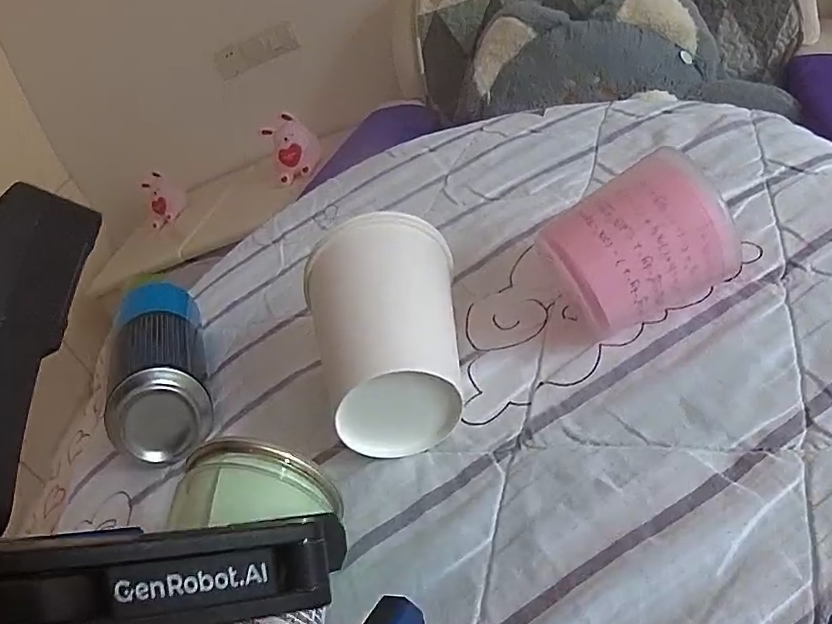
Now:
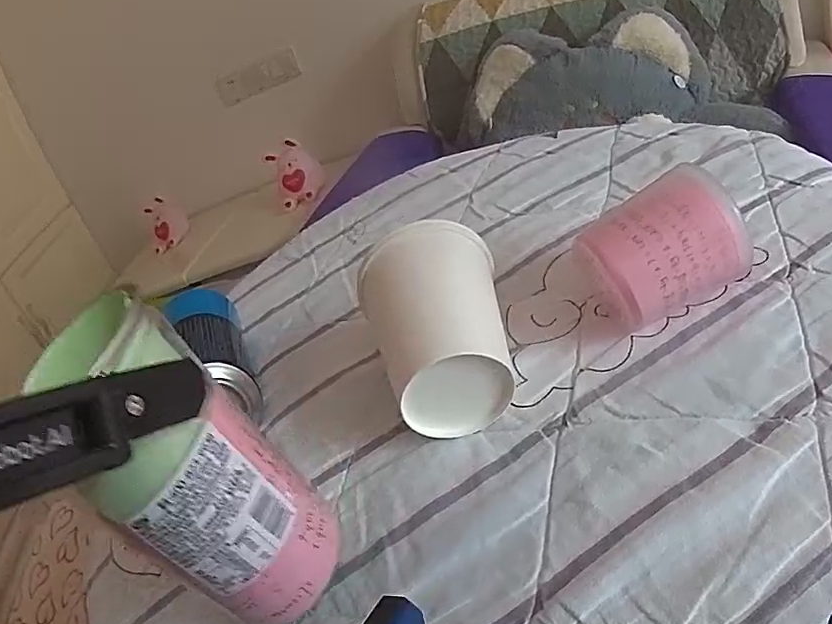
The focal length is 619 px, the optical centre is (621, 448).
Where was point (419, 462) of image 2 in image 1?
[362, 484]
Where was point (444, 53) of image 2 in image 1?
[443, 26]
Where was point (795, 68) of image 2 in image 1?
[808, 46]
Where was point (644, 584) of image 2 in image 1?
out of view
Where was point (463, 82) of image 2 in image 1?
[462, 55]
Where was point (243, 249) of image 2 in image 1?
[236, 226]
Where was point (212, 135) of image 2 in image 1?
[210, 109]
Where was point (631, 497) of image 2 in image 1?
[583, 541]
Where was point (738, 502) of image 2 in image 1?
[705, 554]
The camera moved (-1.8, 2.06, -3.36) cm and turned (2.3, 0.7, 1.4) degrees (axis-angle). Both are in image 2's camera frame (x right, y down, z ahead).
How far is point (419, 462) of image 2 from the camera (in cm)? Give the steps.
In image 1: (362, 484)
Lens distortion: too large to triangulate
Estimated depth ≈ 27.3 cm
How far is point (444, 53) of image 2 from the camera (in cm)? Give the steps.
In image 1: (443, 26)
Lens distortion: too large to triangulate
Estimated depth ≈ 93.2 cm
